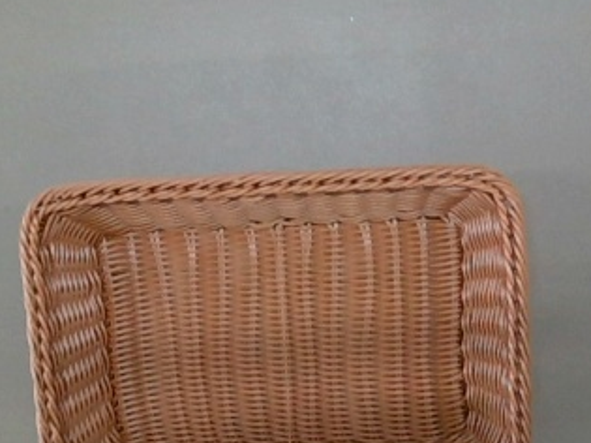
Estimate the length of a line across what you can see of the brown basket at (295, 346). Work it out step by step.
True size ≈ 33.8 cm
Edge pixels: (33, 357), (526, 337)
Apparent size = √((526 - 33)² + (357 - 337)²) = 493 px
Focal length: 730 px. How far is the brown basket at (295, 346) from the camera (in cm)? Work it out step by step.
Distance from the camera = focal length × true size / apparent size = 730 × 33.8 / 493 = 50.0 cm
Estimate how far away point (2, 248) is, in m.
0.56
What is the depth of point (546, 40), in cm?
53.1
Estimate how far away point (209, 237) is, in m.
0.55
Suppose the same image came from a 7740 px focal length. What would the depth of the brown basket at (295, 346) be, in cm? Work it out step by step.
Distance from the camera = focal length × true size / apparent size = 7740 × 33.8 / 493 = 530.7 cm
